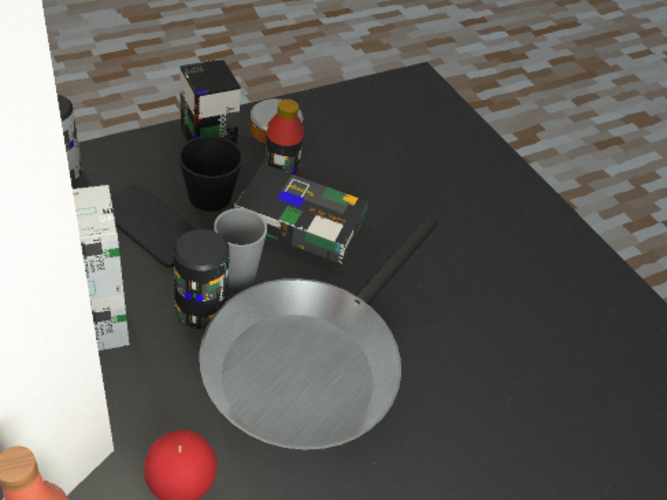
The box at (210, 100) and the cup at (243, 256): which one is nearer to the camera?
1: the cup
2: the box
1: the cup
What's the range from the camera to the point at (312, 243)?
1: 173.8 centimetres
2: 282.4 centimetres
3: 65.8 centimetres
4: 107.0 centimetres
4: 107.0 centimetres
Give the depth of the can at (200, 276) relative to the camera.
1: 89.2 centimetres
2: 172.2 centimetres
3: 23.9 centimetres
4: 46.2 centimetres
1: 89.2 centimetres
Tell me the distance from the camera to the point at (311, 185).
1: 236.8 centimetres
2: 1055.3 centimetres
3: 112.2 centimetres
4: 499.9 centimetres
3: 112.2 centimetres
